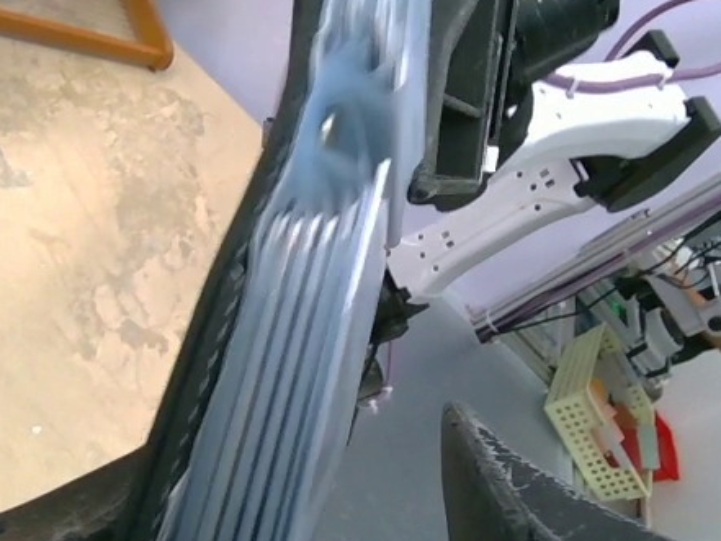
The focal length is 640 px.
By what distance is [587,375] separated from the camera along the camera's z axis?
1.03 m

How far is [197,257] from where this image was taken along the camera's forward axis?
2.198ft

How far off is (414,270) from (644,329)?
1078 millimetres

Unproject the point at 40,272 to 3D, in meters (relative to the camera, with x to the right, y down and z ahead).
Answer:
(-0.267, 0.002, 0.533)

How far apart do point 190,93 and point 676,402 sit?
328.4 centimetres

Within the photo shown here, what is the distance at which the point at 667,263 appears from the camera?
2.899 ft

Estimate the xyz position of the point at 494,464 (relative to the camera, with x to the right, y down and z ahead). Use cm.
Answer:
(2.2, 3.1, 10.0)

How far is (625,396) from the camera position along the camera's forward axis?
1141 millimetres

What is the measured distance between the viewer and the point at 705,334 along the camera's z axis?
925mm

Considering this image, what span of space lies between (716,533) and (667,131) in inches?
109.35

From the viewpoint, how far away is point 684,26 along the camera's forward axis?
0.73 metres

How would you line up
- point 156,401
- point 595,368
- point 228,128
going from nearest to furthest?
1. point 156,401
2. point 228,128
3. point 595,368

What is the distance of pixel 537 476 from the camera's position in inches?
3.78

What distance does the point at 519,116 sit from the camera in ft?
1.17

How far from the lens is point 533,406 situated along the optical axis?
1.01m

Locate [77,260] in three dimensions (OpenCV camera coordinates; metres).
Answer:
(-0.249, -0.008, 0.565)

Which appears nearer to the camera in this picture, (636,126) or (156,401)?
(636,126)

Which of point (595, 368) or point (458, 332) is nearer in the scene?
point (458, 332)

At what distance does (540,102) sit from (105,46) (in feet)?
1.72

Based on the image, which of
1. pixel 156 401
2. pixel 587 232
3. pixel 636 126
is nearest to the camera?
pixel 636 126

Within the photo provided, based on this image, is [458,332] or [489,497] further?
[458,332]

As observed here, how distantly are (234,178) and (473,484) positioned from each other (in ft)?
2.35

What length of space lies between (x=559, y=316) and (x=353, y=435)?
0.72 meters
